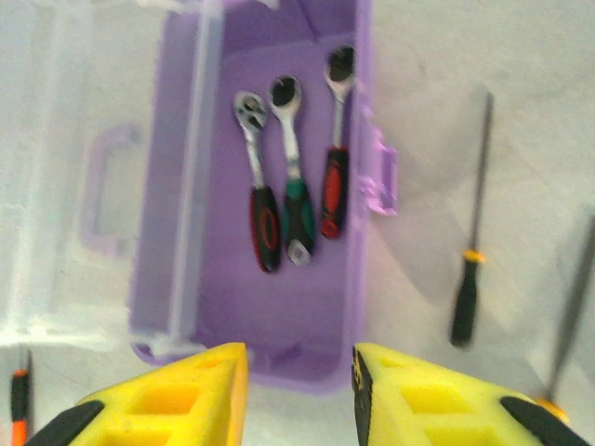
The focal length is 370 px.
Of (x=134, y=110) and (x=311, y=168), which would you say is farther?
(x=134, y=110)

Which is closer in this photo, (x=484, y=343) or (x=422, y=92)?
(x=484, y=343)

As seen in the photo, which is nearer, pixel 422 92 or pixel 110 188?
pixel 422 92

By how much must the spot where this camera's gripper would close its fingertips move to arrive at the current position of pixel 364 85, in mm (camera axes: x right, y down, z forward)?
(41, -117, 121)

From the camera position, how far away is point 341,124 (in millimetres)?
281

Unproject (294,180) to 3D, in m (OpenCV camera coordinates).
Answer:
(0.001, -0.033, 0.280)

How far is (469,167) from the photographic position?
0.252 metres

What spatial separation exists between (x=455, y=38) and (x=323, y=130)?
0.384 ft

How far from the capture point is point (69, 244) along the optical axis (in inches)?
14.65

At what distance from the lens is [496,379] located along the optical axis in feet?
0.749

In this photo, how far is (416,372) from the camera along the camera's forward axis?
72mm

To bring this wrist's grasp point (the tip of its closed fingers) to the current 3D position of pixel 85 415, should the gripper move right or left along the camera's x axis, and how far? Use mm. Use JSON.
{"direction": "left", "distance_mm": 35}

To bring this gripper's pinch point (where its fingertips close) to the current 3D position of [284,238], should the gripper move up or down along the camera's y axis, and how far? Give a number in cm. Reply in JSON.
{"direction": "up", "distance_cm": 2.4}

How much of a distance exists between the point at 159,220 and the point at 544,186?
25.8 centimetres

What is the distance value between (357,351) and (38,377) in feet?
1.330

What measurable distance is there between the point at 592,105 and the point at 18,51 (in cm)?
59.3

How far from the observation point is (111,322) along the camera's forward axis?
34.0cm

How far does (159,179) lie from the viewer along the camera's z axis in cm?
26.0

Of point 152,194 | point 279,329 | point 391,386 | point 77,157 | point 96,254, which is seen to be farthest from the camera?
point 77,157

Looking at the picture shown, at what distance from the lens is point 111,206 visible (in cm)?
35.9

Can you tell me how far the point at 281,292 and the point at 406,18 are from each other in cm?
23.5

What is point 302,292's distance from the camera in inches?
10.97

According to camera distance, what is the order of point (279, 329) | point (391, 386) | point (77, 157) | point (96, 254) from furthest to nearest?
point (77, 157) > point (96, 254) > point (279, 329) > point (391, 386)

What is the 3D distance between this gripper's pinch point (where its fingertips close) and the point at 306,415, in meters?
0.203

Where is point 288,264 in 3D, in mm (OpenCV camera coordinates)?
(-3, 31, 286)

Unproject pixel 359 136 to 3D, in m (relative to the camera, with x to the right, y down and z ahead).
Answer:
(0.038, -0.050, 0.207)

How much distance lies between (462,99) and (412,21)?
0.077m
